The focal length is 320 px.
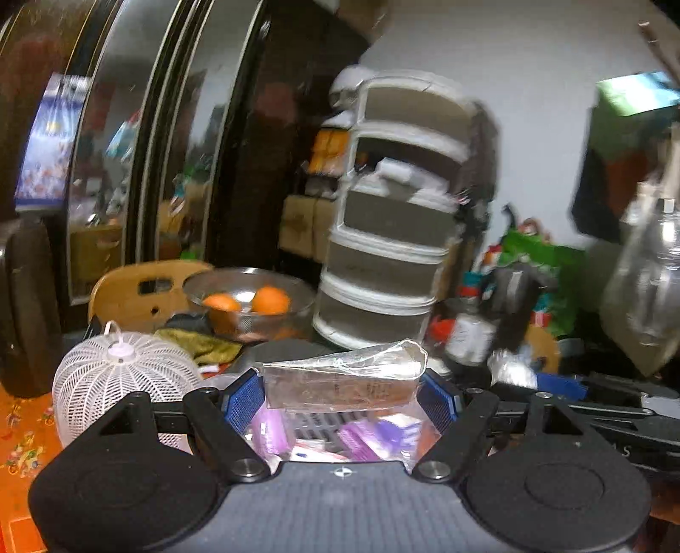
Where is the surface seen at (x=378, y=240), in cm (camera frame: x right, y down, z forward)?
(6.6, -10.2, 53.3)

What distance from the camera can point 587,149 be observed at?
57.6 centimetres

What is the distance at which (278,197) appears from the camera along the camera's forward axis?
1.286 metres

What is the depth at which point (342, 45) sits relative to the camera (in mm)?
1178

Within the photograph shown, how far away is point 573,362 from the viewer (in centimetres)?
77.3

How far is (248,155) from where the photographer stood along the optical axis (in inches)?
43.35

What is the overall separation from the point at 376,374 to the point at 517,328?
46.1cm

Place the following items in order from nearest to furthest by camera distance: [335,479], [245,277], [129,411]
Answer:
[335,479]
[129,411]
[245,277]

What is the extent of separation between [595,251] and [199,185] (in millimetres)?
1486

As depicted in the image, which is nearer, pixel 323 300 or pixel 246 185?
pixel 323 300

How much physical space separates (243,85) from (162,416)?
1.233m

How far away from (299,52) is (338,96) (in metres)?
0.275

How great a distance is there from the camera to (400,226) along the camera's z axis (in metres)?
0.529

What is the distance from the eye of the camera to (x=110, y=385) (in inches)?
10.66

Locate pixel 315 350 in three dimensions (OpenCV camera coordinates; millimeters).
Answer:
(-41, 84, 532)

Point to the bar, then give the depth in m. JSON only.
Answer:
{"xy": [340, 385], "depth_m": 0.138}

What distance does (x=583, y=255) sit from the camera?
2.774 feet

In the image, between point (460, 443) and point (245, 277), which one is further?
point (245, 277)
